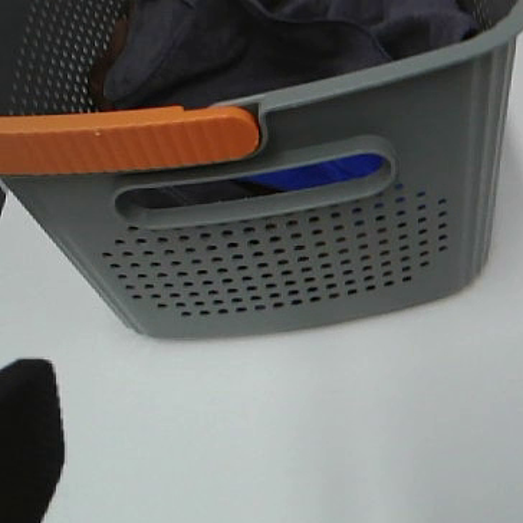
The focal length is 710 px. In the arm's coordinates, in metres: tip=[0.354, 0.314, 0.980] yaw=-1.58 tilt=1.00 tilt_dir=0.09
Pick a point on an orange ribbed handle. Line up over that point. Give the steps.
Orange ribbed handle: at (102, 137)
Where the gripper would land: below the image
Offset right in the image ≈ -0.097 m
Offset up in the image ≈ 0.135 m
Image right, in the arm's axes = (cos(yaw), sin(yaw)) = (cos(-1.58), sin(-1.58)) = (-0.009, -1.000)
Image up, in the arm's axes = (-sin(yaw), cos(yaw)) = (1.000, -0.009)
Move = offset right · image right + offset up · image up = -0.097 · (-0.009, -1.000) + 0.135 · (1.000, -0.009) = (0.136, 0.096) m
Target = tip + move = (0.354, 0.314) + (0.136, 0.096) = (0.490, 0.410) m
Distance to move = √(0.136² + 0.096²) = 0.166 m
Lined up before moving (within 0.02 m)? 0.166 ≥ 0.02, so no
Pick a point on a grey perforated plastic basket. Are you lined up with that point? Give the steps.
Grey perforated plastic basket: at (318, 255)
Where the gripper would land: below the image
Offset right in the image ≈ -0.035 m
Offset up in the image ≈ 0.151 m
Image right, in the arm's axes = (cos(yaw), sin(yaw)) = (cos(-1.58), sin(-1.58)) = (-0.009, -1.000)
Image up, in the arm's axes = (-sin(yaw), cos(yaw)) = (1.000, -0.009)
Move = offset right · image right + offset up · image up = -0.035 · (-0.009, -1.000) + 0.151 · (1.000, -0.009) = (0.151, 0.034) m
Target = tip + move = (0.354, 0.314) + (0.151, 0.034) = (0.505, 0.348) m
Distance to move = √(0.151² + 0.034²) = 0.155 m
Lined up (within 0.02 m)? 0.155 ≥ 0.02, so no
